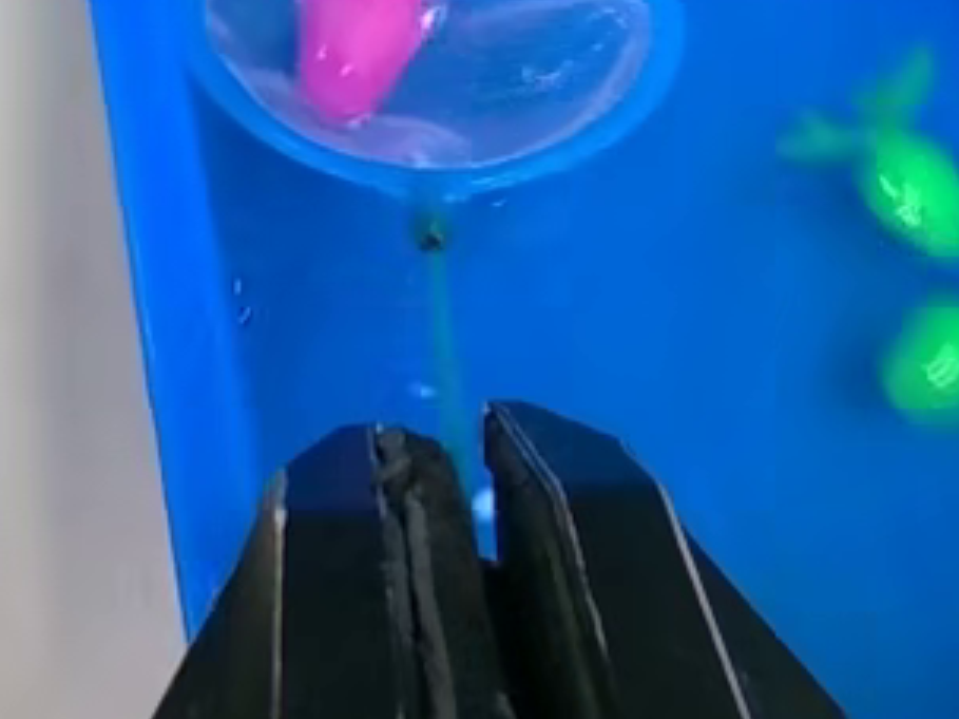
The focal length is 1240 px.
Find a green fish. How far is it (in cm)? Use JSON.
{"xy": [916, 191], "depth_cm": 19.8}
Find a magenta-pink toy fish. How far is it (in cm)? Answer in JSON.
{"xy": [365, 11], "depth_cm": 17.9}
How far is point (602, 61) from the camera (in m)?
0.189
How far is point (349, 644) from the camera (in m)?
0.064
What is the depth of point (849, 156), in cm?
20.3
